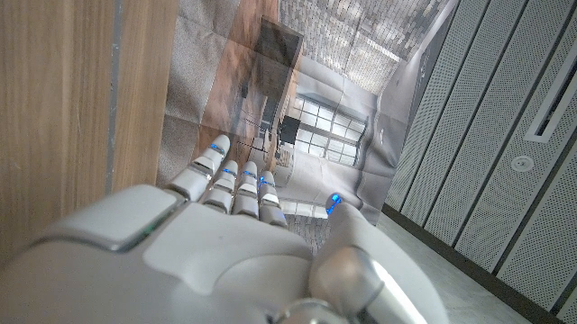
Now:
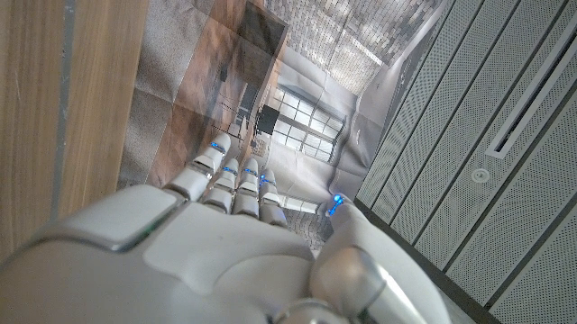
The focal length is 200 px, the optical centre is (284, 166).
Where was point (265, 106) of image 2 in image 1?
[286, 117]
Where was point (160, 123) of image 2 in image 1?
[188, 145]
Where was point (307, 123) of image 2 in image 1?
[329, 129]
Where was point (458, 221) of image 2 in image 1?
[503, 216]
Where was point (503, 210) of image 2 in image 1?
[556, 199]
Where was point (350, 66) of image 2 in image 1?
[367, 66]
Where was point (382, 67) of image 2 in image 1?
[400, 62]
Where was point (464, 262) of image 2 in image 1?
[517, 262]
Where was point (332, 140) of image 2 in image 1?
[355, 143]
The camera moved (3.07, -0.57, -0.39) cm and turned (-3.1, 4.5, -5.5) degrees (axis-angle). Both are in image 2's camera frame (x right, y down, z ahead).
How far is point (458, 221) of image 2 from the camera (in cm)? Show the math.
In image 1: (503, 216)
Lens distortion: small
Corrected for the turn = (503, 216) rotated by (3.1, -4.5, 5.5) degrees = (464, 219)
Parallax in x = 464 - 458 = 6 px, too small to triangulate
Depth by eye ≈ 110.2 cm
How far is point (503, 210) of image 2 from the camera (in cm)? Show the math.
In image 1: (556, 199)
Lens distortion: small
Corrected for the turn = (556, 199) rotated by (3.1, -4.5, 5.5) degrees = (510, 208)
Parallax in x = 510 - 503 = 7 px, too small to triangulate
Depth by eye ≈ 95.8 cm
